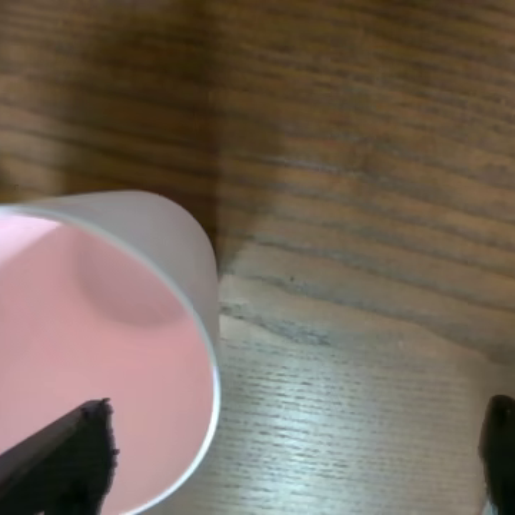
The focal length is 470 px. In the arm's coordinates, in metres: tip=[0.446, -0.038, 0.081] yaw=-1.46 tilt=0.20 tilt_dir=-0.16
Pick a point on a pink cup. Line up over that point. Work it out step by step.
Pink cup: pixel (35, 306)
Going straight down, the gripper lands at: (273, 283)
Gap right in the picture ≈ -0.079 m
Gap up in the picture ≈ 0.002 m
Picture right, in the arm's axes = (cos(yaw), sin(yaw)) = (cos(-1.46), sin(-1.46)) = (0.111, -0.994)
Picture up, in the arm's axes = (-sin(yaw), cos(yaw)) = (0.994, 0.111)
Move = gap right × picture right + gap up × picture up = -0.079 × (0.111, -0.994) + 0.002 × (0.994, 0.111) = (-0.007, 0.079) m
New position = tip + move = (0.446, -0.038) + (-0.007, 0.079) = (0.439, 0.041) m
Distance to move = √((-0.007)² + 0.079²) = 0.079 m
Lined up before the move (within 0.02 m)? 0.079 ≥ 0.02, so no
